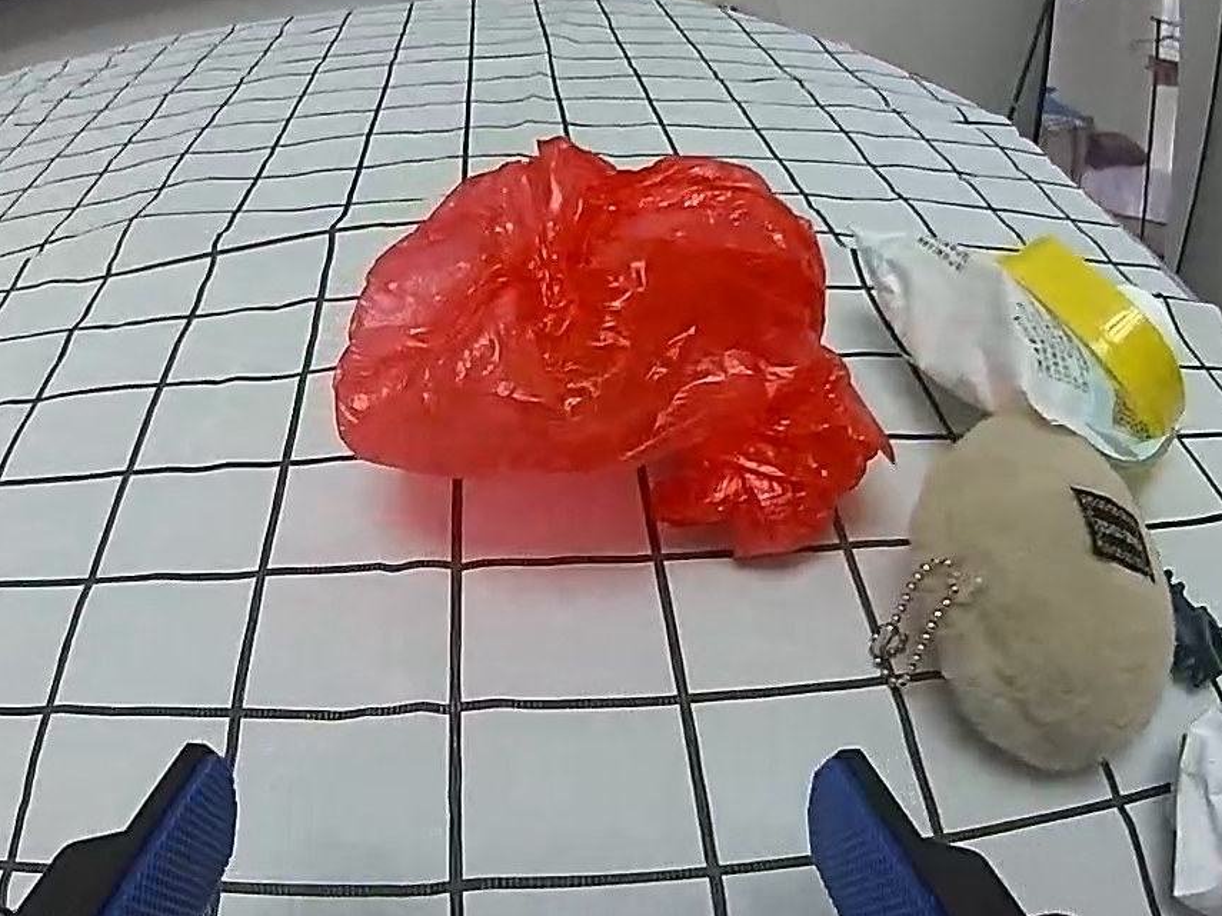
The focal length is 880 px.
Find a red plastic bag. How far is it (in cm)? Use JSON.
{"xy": [575, 315], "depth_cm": 16.7}
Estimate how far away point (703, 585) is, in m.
0.195
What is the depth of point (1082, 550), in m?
0.135
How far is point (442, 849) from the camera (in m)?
0.153
